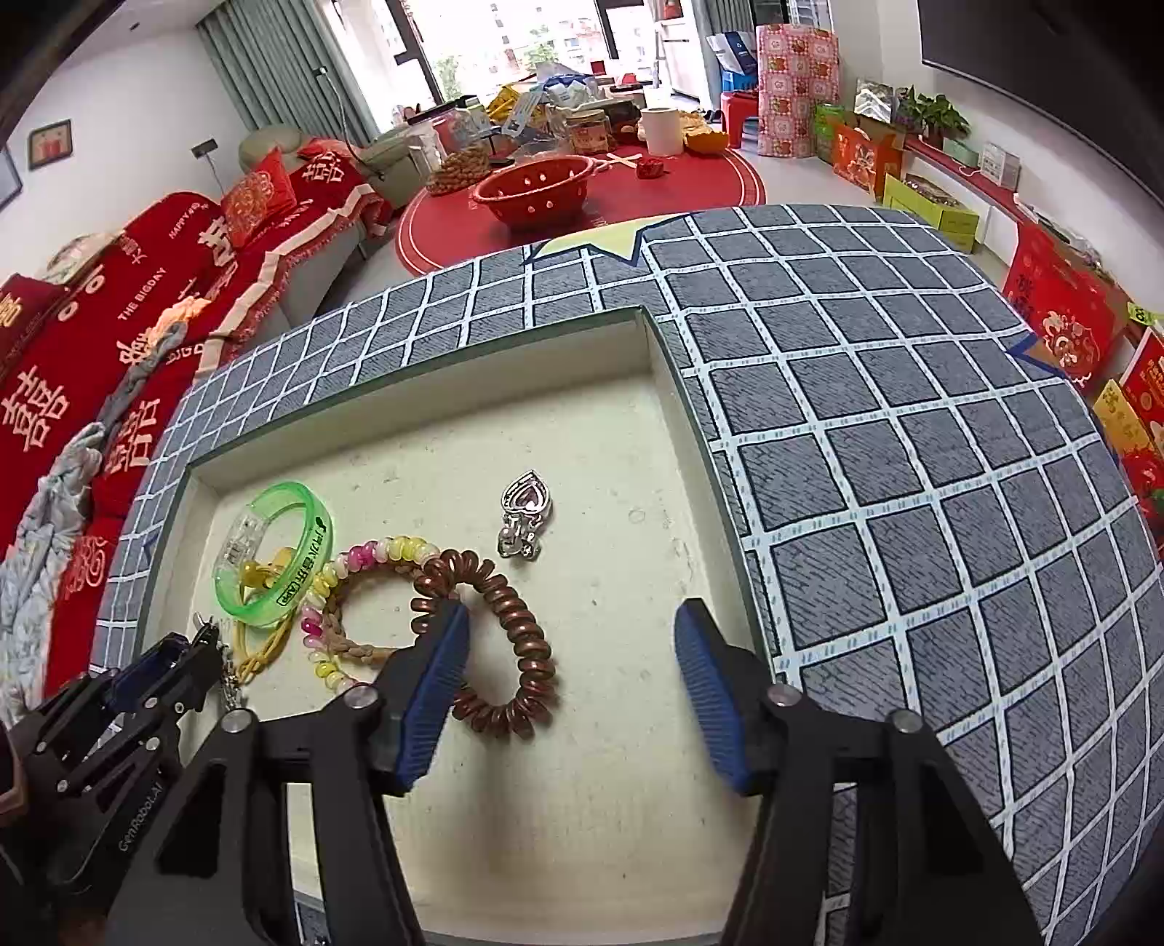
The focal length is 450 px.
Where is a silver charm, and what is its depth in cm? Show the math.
Pixel: (527, 503)
Edge pixels: (503, 512), (548, 517)
Span in pixels = √((548 − 503)² + (517 − 512)²) = 45 px
Physical span ≈ 1.7 cm
Distance = focal length × physical span / span in pixels = 450 × 1.7 / 45 = 17.0 cm
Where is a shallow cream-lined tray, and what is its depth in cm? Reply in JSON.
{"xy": [604, 829], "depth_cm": 10.6}
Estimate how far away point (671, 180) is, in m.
0.58
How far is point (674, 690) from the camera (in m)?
0.12
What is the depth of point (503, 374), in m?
0.19
